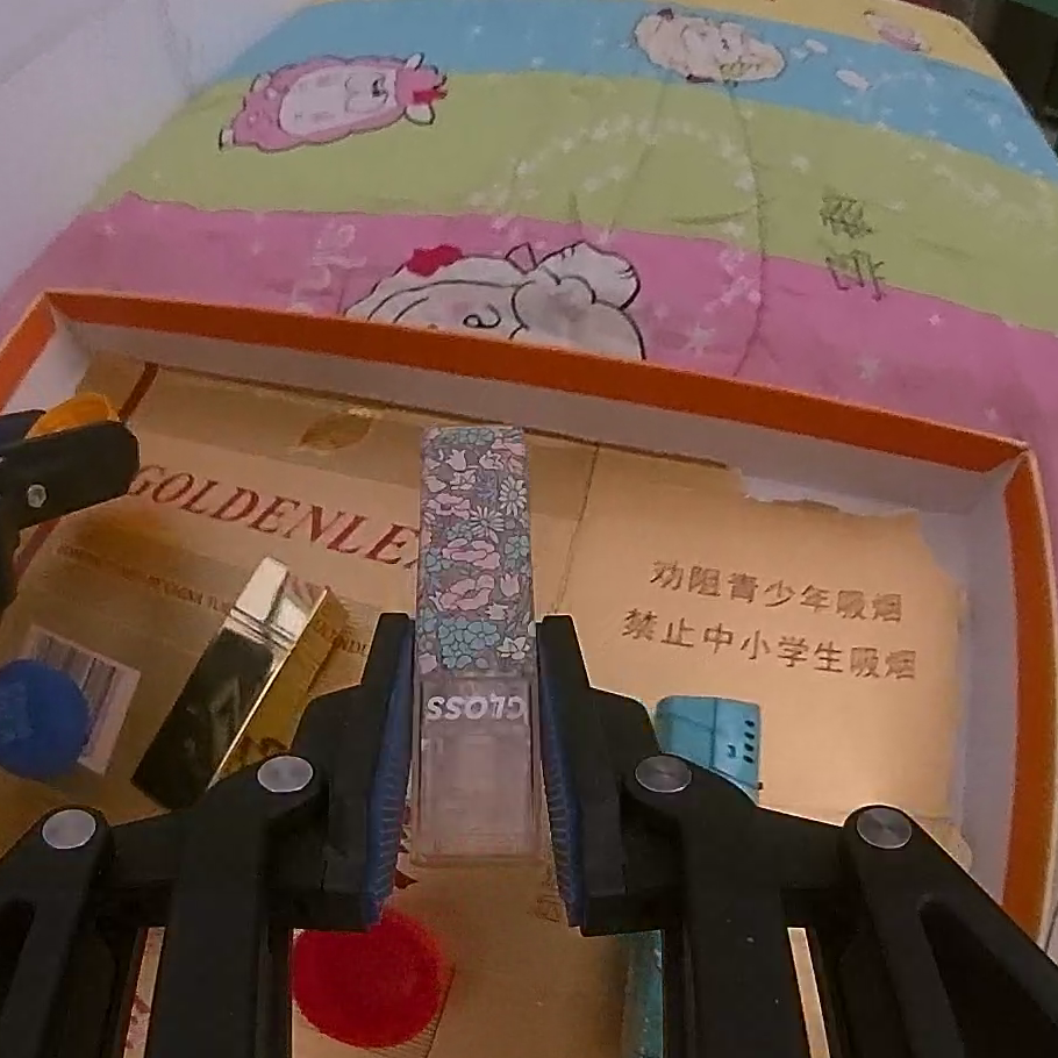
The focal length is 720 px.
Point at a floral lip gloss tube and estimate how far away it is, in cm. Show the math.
Position in the image: (471, 536)
Endpoints: (417, 645), (534, 643)
Size in the image = √((534 − 417)² + (645 − 643)²) = 117 px
Actual size ≈ 1.9 cm
Depth = focal length × actual size ÷ size in the image = 720 × 1.9 ÷ 117 = 11.7 cm
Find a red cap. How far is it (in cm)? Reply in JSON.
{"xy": [373, 978], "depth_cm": 10.9}
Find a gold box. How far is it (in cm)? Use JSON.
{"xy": [240, 676], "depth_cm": 13.9}
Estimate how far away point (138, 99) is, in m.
0.338
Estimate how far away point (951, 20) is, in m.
0.393
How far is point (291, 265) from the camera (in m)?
0.251
